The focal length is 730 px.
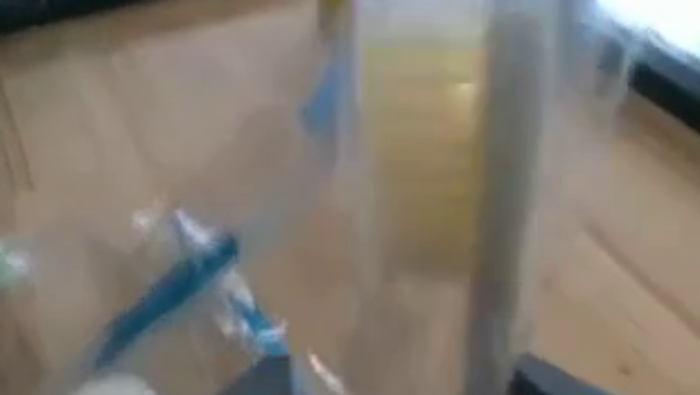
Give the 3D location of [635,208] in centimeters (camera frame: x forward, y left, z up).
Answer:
(33.0, -12.9, -0.5)

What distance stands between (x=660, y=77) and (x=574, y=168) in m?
0.088

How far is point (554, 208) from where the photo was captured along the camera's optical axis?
0.319 metres

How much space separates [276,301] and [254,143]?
0.365 feet

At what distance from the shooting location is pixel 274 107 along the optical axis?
40.3cm

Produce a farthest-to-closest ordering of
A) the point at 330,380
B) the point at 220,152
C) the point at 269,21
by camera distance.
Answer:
the point at 269,21 > the point at 220,152 > the point at 330,380

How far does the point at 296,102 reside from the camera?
0.405 metres

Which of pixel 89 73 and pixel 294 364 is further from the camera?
pixel 89 73

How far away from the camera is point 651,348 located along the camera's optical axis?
0.884 feet

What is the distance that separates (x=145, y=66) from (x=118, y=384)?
1.053ft

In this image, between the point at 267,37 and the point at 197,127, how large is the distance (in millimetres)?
101

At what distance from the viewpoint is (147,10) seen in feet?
1.623

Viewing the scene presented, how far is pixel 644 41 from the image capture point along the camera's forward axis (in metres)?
0.411

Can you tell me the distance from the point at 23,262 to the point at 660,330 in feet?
0.868

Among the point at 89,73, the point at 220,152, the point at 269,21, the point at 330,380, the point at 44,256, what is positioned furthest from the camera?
the point at 269,21

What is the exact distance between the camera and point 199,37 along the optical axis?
0.466 metres

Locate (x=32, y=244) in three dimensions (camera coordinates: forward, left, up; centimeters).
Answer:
(32.3, 14.2, -2.1)

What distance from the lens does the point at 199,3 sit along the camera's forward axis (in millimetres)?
501

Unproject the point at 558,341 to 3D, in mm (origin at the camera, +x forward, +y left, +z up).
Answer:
(273, -79, -55)

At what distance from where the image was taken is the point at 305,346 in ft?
0.900

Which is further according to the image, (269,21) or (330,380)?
(269,21)

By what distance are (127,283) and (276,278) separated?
6.3 centimetres
